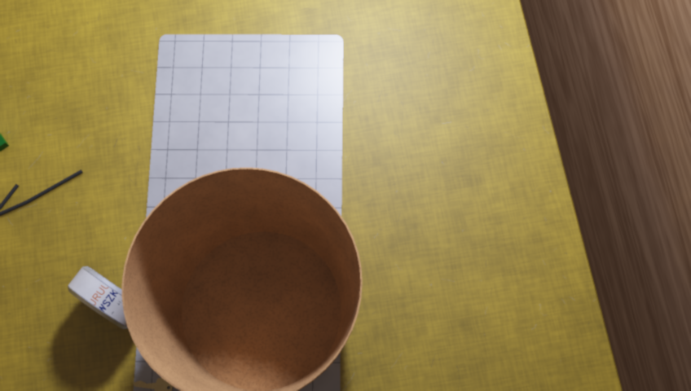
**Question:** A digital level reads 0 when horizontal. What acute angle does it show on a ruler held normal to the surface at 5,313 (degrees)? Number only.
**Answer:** 90

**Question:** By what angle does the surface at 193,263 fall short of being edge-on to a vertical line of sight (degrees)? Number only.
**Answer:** 10

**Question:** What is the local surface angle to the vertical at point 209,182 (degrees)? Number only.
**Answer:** 3

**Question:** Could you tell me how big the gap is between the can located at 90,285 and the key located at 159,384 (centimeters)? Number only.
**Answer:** 6

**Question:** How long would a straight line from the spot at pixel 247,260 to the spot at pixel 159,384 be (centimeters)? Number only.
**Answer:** 18

